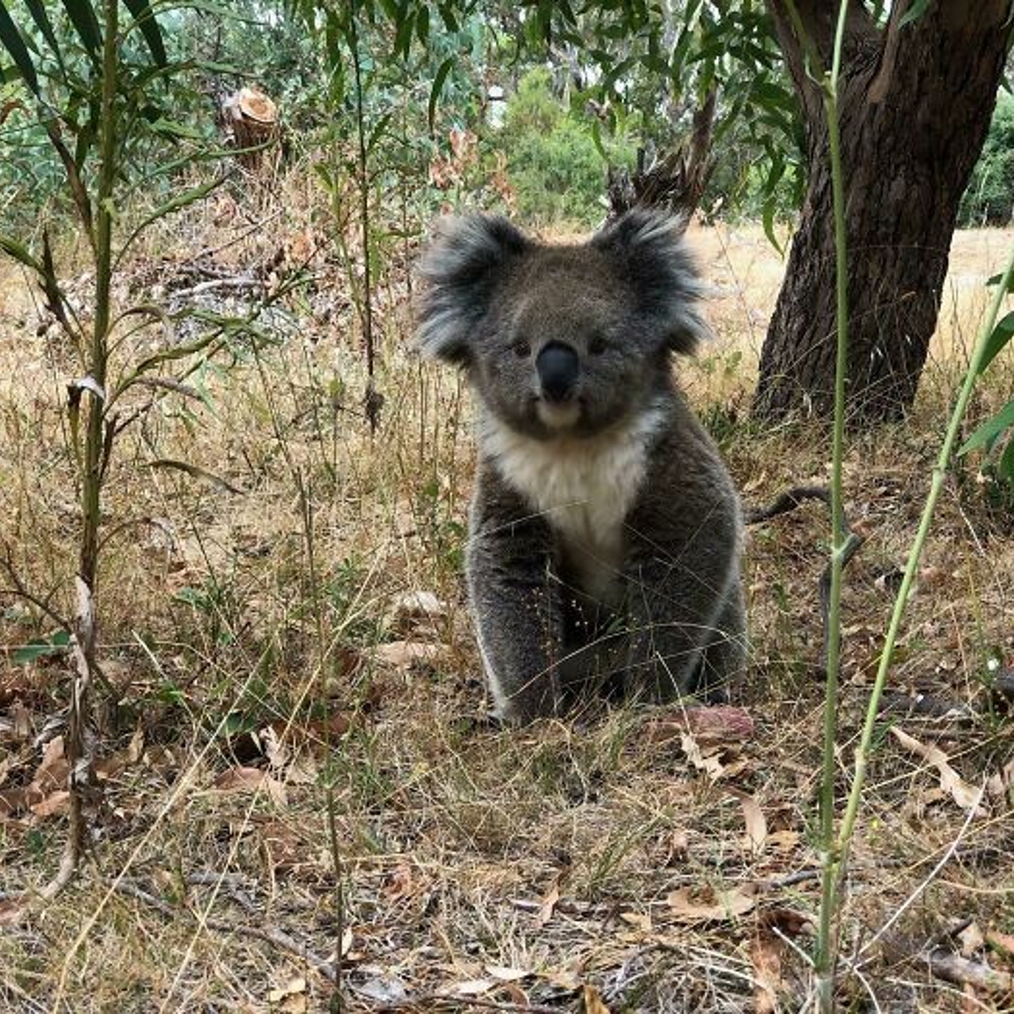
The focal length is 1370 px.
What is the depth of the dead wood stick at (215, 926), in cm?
217.4
